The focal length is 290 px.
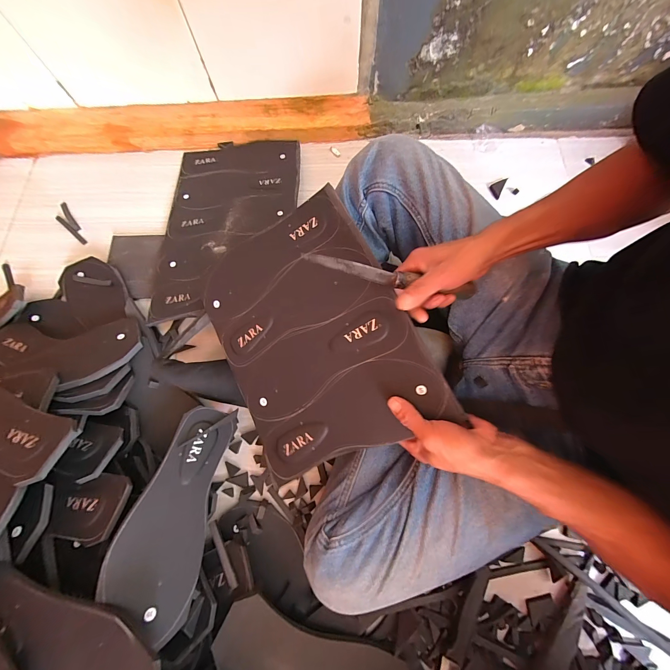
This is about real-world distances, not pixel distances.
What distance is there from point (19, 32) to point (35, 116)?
0.187 meters

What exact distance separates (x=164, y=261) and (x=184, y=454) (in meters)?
0.354

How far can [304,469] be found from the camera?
37.7cm

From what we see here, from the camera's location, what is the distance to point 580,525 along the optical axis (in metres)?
0.257

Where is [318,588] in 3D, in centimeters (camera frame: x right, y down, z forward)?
(-1.8, 28.3, 32.2)

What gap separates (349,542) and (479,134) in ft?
2.683

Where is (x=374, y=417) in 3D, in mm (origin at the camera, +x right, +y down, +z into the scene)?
(48, 100, 349)

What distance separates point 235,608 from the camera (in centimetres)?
34.1

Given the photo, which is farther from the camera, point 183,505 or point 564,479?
point 183,505

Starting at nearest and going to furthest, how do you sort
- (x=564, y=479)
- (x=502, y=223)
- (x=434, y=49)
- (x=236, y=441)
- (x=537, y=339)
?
(x=564, y=479), (x=502, y=223), (x=537, y=339), (x=236, y=441), (x=434, y=49)

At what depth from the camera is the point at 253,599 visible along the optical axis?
1.148 ft

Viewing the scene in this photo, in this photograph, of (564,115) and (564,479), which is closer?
(564,479)

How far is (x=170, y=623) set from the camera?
0.318 m

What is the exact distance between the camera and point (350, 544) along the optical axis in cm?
32.1

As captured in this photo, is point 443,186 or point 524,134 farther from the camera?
point 524,134

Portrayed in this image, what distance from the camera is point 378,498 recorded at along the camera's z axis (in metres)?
0.346

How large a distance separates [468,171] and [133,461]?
83.4 cm

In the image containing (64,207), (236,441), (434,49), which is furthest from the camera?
(64,207)

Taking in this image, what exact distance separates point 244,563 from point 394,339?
1.151 ft

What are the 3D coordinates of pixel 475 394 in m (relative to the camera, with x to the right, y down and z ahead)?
(0.182, 0.077, 0.374)

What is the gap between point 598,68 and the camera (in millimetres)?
584

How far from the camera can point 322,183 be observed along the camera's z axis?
0.638 metres

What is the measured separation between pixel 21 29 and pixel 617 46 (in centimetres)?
108.4
